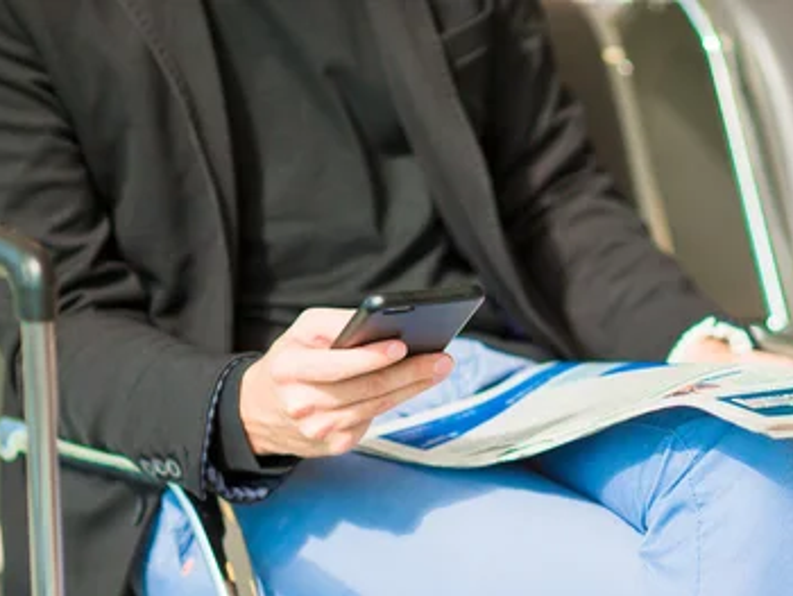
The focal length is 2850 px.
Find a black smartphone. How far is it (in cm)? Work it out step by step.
Pixel: (413, 318)
Opposite edges: (338, 336), (483, 302)
Span in pixels = √((483 − 338)² + (336 − 302)²) = 149 px
Real span ≈ 9.1 cm
Depth = focal length × real span / span in pixels = 2850 × 9.1 / 149 = 174.1 cm
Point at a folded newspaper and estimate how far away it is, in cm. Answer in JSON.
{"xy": [653, 390], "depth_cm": 187.0}
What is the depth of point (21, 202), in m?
2.039
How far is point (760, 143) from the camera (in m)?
2.617
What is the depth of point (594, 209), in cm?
235.6
